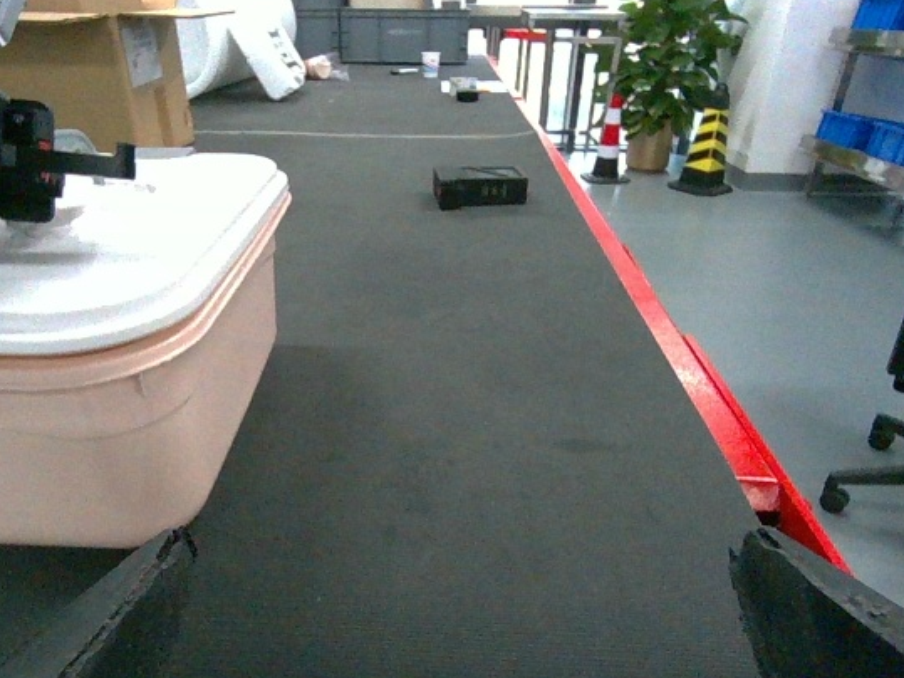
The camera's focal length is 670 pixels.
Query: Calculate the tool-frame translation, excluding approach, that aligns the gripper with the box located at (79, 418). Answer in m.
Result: 0.164m to the left; 0.099m down
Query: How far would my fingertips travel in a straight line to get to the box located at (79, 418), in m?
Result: 0.271m
